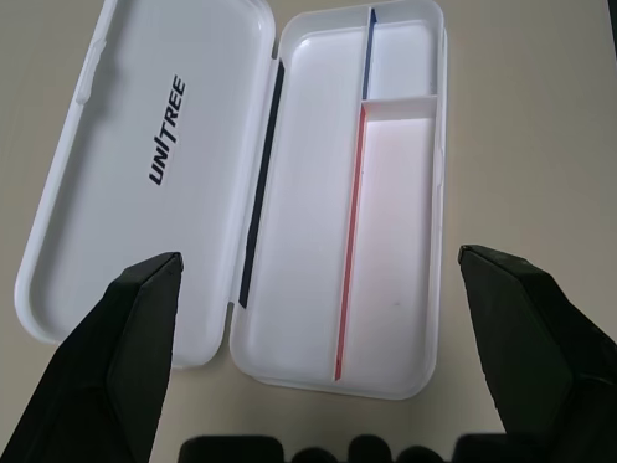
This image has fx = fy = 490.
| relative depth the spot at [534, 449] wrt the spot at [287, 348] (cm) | -15.2 |
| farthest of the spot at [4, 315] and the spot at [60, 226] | spot at [4, 315] |
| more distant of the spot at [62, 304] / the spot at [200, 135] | spot at [200, 135] |
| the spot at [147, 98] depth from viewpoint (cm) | 20.8 |
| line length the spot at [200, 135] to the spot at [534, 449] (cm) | 19.8 |
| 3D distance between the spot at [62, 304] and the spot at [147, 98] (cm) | 9.3 |
